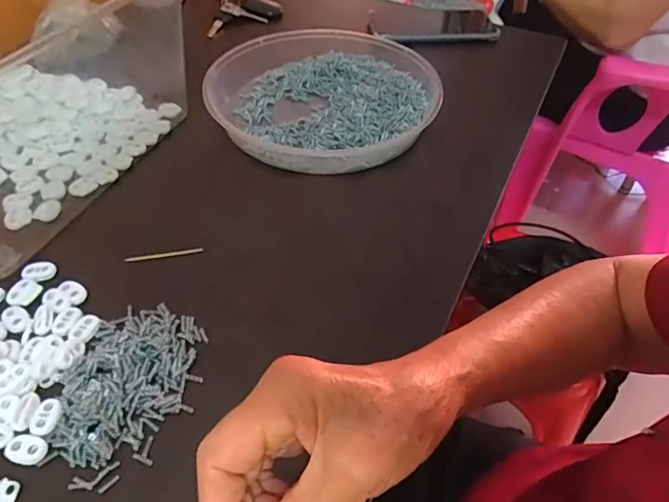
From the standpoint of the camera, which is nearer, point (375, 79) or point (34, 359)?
point (34, 359)

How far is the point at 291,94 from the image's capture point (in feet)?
1.832

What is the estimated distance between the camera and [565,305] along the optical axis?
0.300m

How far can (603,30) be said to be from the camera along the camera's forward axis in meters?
0.944

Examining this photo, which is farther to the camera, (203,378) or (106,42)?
(106,42)

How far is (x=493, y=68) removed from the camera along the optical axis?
671 millimetres

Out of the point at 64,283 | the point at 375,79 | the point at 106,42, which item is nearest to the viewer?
the point at 64,283

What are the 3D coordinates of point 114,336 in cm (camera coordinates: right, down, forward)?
(-14.7, 5.7, 35.0)

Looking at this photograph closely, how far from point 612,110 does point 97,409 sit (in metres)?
1.020

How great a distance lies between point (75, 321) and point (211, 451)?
0.208m

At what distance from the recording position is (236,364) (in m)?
0.346

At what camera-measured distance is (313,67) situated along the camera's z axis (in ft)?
1.904

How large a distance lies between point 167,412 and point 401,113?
0.353 m

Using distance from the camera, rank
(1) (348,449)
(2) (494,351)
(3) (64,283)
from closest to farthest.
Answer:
(1) (348,449)
(2) (494,351)
(3) (64,283)

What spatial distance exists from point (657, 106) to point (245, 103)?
83.5 cm

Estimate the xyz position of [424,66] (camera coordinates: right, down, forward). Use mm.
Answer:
(97, -198, 544)

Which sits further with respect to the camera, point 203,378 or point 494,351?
point 203,378

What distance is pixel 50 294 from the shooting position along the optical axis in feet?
1.224

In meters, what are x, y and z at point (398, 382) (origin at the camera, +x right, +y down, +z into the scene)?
(0.028, 0.057, 0.218)

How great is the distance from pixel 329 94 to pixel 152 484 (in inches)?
16.26

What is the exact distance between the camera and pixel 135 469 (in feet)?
0.971

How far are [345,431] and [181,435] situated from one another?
15.2cm

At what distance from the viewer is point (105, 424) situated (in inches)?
12.12
